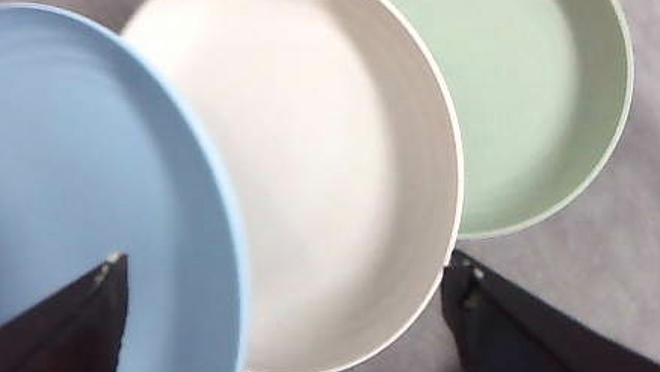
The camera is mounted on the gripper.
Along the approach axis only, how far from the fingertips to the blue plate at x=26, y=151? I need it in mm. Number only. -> 144
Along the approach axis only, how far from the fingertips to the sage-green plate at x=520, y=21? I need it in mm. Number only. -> 311
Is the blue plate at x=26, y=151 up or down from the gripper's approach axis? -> down
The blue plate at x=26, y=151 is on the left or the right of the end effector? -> left
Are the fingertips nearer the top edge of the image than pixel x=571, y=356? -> yes
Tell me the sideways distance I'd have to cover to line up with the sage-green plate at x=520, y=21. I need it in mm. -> right: 144
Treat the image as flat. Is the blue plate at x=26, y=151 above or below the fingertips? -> above
